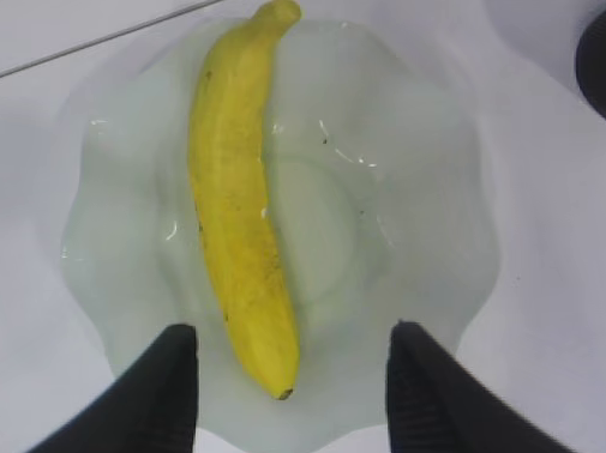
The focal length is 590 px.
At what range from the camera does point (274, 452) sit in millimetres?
292

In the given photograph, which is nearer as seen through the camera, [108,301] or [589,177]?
[108,301]

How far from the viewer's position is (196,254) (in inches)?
13.18

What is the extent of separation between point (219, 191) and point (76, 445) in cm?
23.2

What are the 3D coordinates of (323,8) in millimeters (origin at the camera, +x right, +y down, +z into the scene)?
(12, -130, 352)

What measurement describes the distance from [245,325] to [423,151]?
134mm

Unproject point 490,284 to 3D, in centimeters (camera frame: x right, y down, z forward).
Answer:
(10.6, 3.3, 34.2)

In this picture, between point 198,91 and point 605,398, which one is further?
point 605,398

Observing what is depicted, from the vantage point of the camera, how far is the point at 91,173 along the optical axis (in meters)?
0.29

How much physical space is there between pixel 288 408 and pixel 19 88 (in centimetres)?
23.9

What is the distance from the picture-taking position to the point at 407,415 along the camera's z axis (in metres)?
0.10

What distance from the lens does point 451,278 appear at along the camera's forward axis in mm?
346

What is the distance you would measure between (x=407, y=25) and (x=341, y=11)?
0.132ft

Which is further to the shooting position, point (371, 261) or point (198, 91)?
point (371, 261)

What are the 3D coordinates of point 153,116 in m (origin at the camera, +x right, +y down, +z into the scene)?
(-0.079, -0.058, 0.306)

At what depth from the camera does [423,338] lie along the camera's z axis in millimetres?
111

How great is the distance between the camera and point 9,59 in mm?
343

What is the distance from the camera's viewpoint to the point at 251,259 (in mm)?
310

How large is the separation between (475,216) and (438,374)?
9.72 inches

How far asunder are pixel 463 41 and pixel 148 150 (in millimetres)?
197

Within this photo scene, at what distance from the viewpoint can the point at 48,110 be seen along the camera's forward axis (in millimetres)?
343
